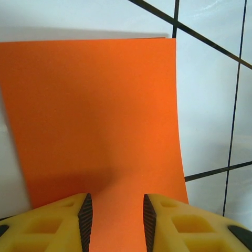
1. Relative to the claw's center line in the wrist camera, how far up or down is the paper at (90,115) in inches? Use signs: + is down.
-1.4
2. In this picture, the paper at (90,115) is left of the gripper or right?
left
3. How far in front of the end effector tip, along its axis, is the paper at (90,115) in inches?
0.7
